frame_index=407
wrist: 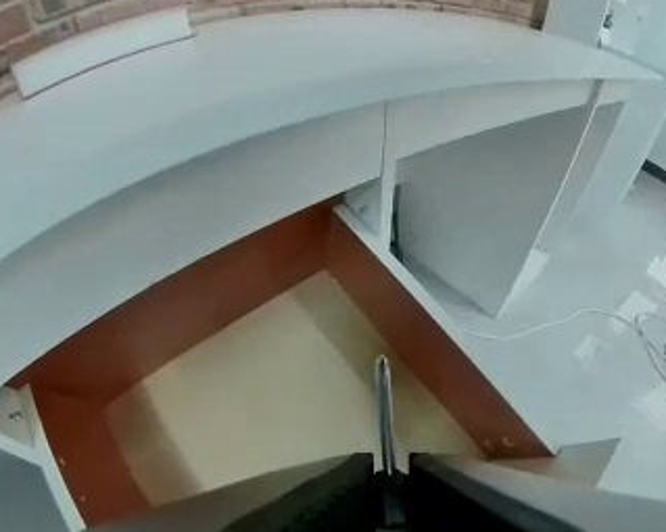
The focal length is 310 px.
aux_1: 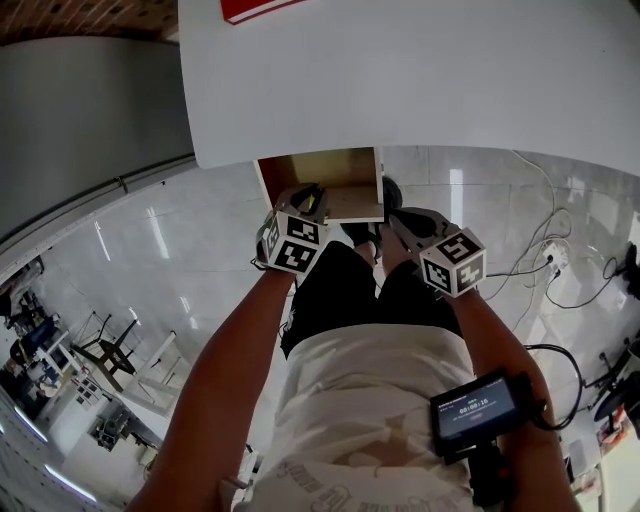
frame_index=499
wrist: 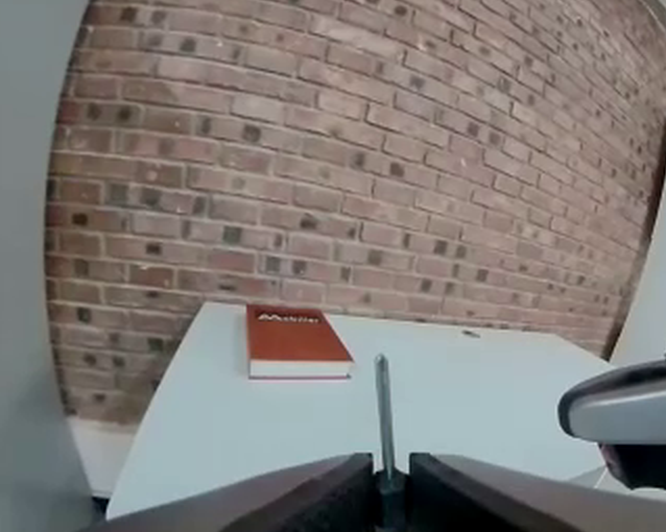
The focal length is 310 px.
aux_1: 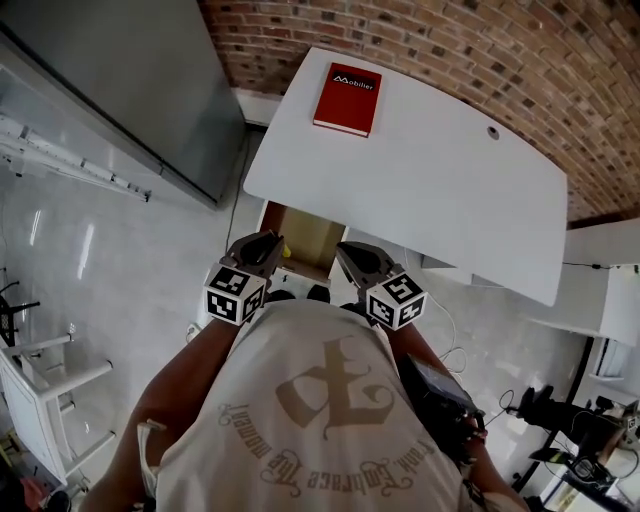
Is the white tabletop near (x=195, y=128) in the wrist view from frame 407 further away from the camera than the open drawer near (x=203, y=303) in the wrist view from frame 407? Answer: Nope
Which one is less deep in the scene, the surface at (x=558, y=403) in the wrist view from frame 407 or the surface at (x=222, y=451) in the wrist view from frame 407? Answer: The surface at (x=222, y=451) in the wrist view from frame 407
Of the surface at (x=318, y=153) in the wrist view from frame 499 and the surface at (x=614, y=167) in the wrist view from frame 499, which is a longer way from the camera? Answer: The surface at (x=614, y=167) in the wrist view from frame 499
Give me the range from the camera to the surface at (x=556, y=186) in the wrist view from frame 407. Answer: 55.5 cm
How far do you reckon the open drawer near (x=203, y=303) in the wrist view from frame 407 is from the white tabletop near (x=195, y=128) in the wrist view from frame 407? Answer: 21.1 cm
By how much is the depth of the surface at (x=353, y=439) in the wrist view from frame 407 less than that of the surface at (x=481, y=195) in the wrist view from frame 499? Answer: 61.2 cm
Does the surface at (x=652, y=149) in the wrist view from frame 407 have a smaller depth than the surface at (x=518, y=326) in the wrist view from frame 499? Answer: Nope
